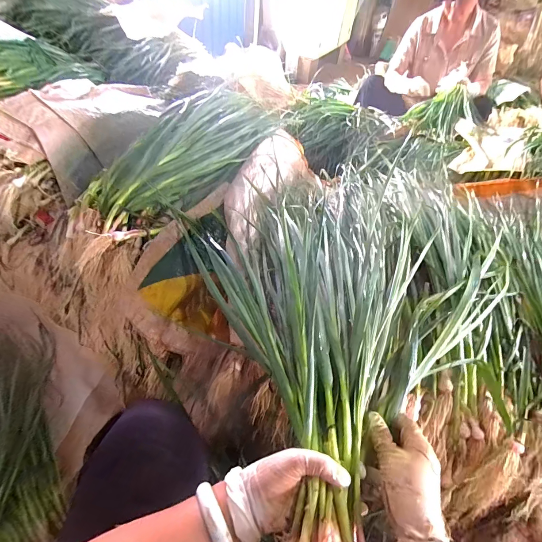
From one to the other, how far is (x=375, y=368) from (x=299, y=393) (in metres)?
0.096

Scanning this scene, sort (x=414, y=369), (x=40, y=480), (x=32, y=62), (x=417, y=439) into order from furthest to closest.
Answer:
(x=32, y=62) > (x=40, y=480) > (x=414, y=369) > (x=417, y=439)

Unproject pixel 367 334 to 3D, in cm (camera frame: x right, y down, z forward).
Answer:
(11.8, 7.8, 39.7)

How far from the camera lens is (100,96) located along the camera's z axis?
105.3cm

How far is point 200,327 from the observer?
0.608 meters

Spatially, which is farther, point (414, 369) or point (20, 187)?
point (20, 187)

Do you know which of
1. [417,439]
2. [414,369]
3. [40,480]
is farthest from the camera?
[40,480]

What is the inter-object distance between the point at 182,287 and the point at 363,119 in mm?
1005

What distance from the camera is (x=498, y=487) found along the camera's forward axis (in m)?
0.443

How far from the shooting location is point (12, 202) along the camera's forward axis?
736 millimetres

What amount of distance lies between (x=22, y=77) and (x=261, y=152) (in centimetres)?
90.4

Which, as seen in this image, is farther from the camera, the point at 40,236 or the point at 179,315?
the point at 40,236

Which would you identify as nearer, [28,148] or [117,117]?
[28,148]

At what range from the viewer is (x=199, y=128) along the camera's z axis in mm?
756

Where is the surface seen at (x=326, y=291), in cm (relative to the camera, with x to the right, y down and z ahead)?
(8.4, 3.1, 49.5)

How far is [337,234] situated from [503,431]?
0.380m

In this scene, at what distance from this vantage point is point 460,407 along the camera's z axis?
46.9 centimetres

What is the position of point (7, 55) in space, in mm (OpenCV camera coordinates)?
(-865, -707, 1067)

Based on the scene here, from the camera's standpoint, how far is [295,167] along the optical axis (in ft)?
2.966

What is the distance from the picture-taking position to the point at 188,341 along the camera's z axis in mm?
586

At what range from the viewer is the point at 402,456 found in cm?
32.5

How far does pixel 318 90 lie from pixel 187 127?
0.911 m

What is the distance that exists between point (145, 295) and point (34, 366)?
520 mm
